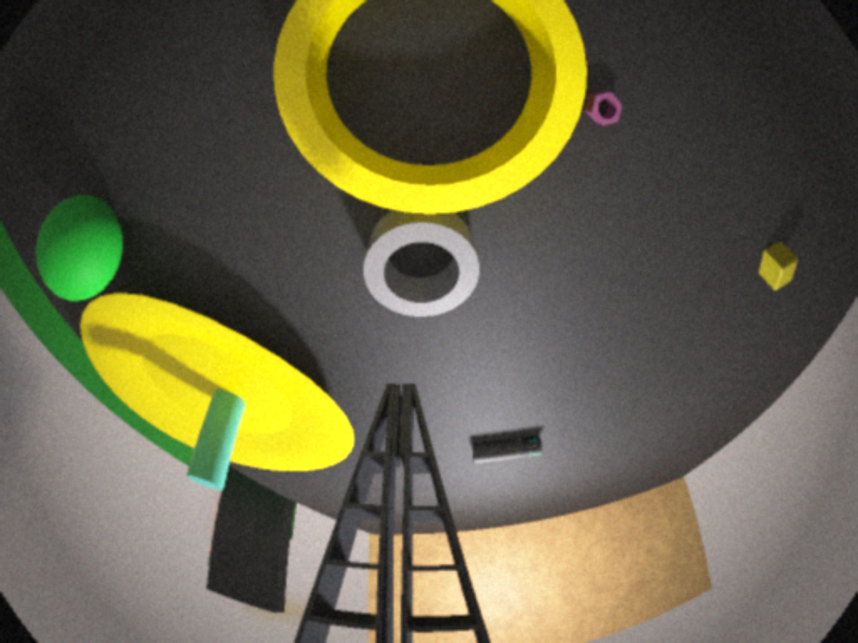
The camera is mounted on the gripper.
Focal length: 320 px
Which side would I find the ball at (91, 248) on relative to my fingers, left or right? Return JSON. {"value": "left"}
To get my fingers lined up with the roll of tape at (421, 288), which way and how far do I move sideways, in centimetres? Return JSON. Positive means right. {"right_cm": 0.7}
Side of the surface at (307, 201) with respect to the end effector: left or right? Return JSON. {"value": "left"}
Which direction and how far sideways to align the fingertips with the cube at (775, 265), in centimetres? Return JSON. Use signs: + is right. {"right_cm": 26.2}
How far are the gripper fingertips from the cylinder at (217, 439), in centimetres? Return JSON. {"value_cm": 18.3}
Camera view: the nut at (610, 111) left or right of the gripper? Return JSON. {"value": "right"}
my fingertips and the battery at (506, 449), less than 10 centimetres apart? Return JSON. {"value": false}
